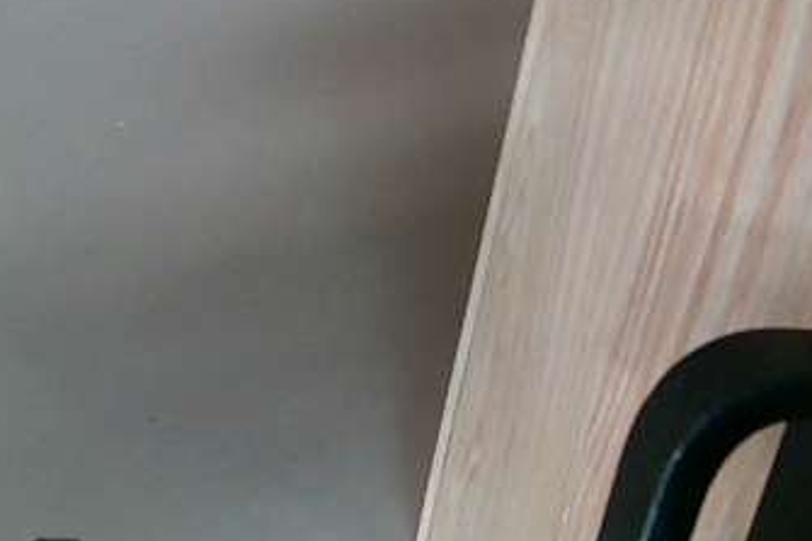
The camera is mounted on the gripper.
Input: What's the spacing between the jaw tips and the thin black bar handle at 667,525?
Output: Something like 5.9 centimeters.
